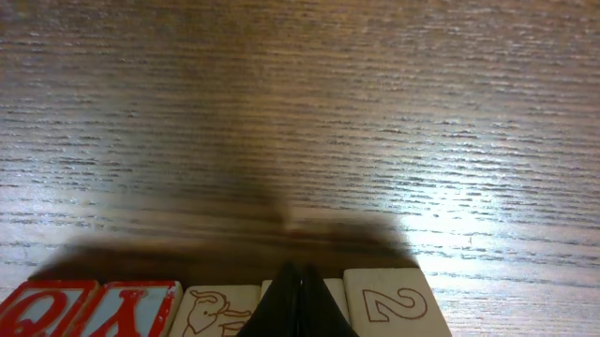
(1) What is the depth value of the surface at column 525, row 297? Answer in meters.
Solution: roughly 0.121 m
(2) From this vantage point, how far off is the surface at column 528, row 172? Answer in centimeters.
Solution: roughly 9.4 cm
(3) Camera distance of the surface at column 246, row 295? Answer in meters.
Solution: roughly 0.112 m
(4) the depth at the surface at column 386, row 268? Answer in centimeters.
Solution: roughly 11.3 cm
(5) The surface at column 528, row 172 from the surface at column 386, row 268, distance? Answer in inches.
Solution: roughly 2.2 in
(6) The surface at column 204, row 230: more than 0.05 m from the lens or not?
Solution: yes
